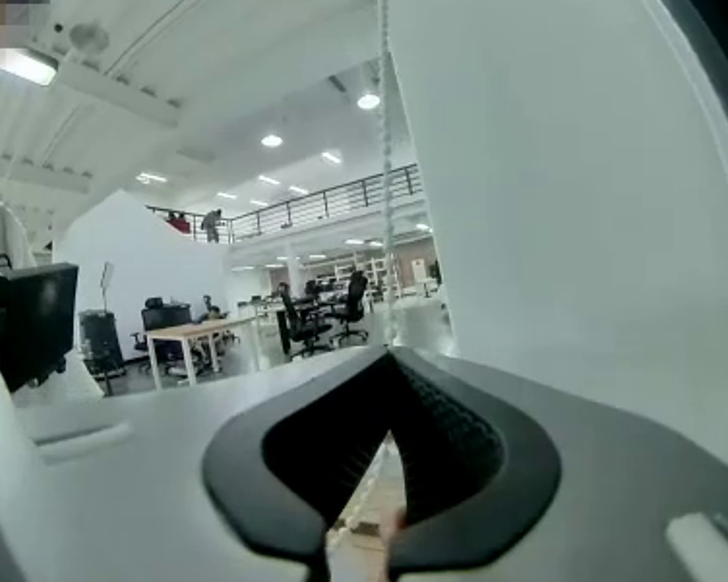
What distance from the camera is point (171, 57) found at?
1.227 meters

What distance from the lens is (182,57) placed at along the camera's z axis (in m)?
1.250

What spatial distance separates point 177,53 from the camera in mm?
1208

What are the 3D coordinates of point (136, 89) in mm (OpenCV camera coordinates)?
(-1603, -1219, 1412)

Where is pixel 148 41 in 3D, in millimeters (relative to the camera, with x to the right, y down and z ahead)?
(-1285, -1272, 1058)

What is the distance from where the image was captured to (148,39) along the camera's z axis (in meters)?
1.046

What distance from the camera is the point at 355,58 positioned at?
125.0 cm

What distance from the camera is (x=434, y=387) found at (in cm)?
8.9

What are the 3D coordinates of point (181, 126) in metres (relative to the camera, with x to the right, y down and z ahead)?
(-1.377, -1.100, 1.735)

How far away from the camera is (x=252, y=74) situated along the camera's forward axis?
4.740 ft

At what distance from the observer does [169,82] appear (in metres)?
1.443

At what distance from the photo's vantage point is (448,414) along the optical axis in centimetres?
8.5
